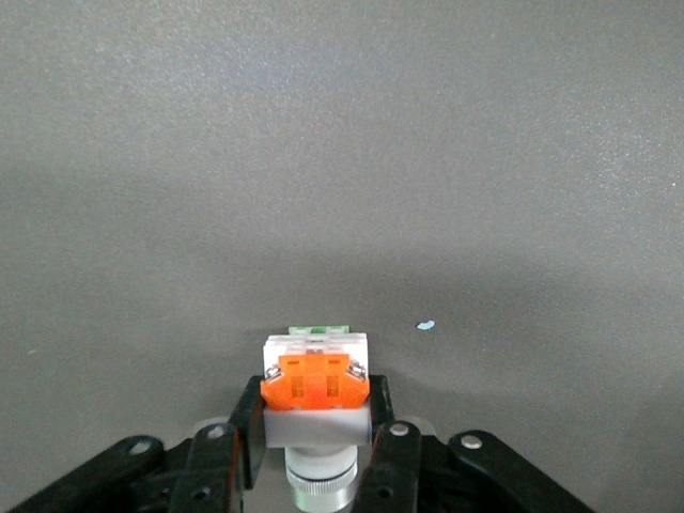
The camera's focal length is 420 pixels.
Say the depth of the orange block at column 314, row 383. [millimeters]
136 mm
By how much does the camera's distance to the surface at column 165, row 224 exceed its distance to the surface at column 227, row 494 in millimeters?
70 mm
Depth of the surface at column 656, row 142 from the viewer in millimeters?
153 mm
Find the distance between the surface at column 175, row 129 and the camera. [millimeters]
150 mm
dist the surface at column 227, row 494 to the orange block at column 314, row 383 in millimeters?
52 mm
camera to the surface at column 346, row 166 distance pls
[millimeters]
153 mm
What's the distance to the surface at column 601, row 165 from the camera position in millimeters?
154 mm
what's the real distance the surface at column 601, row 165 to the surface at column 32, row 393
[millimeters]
244 mm
